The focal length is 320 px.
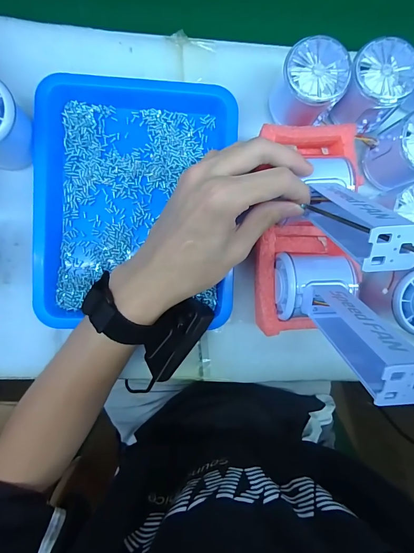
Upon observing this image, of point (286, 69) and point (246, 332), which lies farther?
point (246, 332)

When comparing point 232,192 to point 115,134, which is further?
point 115,134

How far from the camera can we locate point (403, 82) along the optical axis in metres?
0.272

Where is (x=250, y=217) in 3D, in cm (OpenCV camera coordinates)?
(3.2, -4.3, 22.8)

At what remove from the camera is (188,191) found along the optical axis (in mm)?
203

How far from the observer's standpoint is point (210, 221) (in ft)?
0.648

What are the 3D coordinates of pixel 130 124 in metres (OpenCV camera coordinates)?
(-0.073, -0.143, 0.299)

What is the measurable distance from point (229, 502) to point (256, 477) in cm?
4.0

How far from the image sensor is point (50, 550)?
224mm

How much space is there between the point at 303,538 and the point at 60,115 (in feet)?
1.326

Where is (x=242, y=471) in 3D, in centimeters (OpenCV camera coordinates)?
(3.4, 18.9, 30.6)

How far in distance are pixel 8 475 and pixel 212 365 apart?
18.8cm

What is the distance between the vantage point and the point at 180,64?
306mm

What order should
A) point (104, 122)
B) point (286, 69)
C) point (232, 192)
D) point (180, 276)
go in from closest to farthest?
point (232, 192), point (180, 276), point (286, 69), point (104, 122)

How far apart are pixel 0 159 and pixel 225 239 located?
22.8 centimetres

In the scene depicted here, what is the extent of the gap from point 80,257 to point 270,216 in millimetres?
182

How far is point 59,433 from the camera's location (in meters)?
0.254

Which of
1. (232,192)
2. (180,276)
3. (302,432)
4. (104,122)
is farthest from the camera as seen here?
(302,432)

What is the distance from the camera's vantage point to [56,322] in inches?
11.23

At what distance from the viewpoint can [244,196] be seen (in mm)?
194

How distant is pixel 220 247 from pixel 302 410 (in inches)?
15.55

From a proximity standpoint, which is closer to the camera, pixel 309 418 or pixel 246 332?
pixel 246 332

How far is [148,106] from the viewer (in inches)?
11.73
